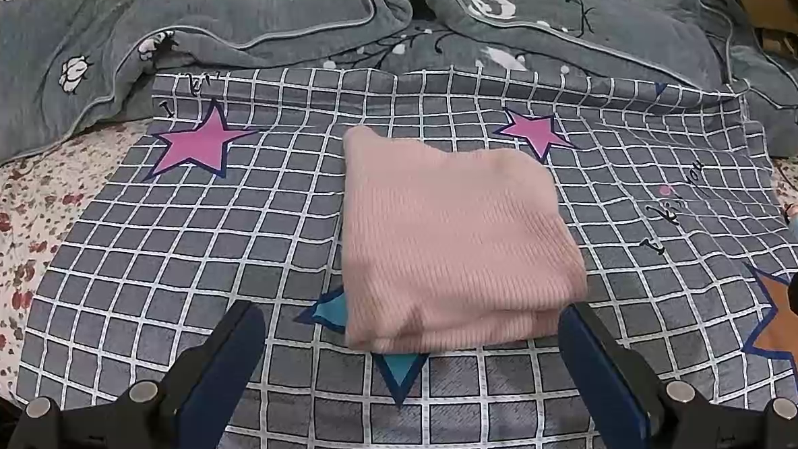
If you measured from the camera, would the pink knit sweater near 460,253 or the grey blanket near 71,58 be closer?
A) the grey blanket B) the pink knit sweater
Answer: B
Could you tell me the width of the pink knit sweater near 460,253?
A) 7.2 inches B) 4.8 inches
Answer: A
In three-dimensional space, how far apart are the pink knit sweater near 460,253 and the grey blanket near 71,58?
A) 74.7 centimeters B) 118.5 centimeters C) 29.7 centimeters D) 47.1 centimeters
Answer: A
